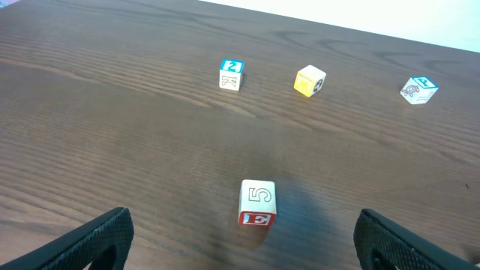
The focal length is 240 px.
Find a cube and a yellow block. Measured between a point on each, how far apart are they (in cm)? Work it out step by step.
Cube: at (421, 87), depth ≈ 35.0 cm
Yellow block: at (304, 85), depth ≈ 35.1 cm
Offset across the image ≈ 17.1 cm
Depth offset = 35.1 - 35.0 = 0.1 cm
Total distance = √(offset across the image² + depth offset²) = √(17.1² + 0.1²) = 17.1 cm
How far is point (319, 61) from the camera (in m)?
0.427
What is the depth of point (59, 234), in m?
0.202
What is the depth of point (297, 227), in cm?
22.4
